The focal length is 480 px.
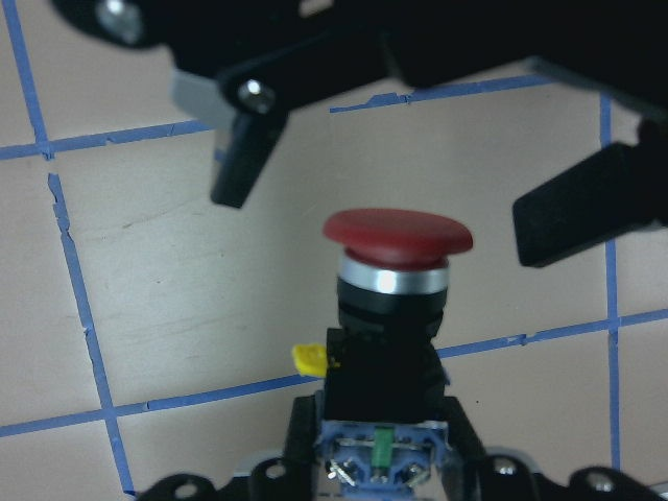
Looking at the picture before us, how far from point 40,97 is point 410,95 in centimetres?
30.6

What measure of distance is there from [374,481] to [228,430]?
35.6cm

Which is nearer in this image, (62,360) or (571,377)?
(62,360)

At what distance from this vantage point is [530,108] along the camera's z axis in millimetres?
428

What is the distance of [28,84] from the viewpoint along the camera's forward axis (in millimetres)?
389

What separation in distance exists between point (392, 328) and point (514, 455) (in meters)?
0.042

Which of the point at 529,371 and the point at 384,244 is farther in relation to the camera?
the point at 529,371

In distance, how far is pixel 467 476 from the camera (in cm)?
11.3

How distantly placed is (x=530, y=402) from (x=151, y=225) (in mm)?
394

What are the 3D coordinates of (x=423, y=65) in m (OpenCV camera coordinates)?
(0.012, -0.025, 0.065)

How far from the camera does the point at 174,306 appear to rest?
1.409 ft

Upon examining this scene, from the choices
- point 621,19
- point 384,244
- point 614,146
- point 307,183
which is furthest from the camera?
point 307,183

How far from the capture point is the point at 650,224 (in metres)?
0.112

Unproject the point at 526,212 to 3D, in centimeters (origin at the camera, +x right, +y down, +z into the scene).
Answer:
(4.7, -1.0, 12.0)

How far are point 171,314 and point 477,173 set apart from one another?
11.82 inches

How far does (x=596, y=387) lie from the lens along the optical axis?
48.0 cm

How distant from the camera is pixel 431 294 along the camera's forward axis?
0.428ft

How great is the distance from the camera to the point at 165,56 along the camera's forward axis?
39.6cm

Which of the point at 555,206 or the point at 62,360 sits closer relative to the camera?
the point at 555,206

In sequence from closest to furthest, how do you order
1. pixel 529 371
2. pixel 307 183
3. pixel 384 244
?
pixel 384 244 → pixel 307 183 → pixel 529 371

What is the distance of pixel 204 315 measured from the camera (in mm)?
433

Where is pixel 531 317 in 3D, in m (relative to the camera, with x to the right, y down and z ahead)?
(0.186, 0.062, 0.461)

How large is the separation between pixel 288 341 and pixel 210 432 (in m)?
0.114
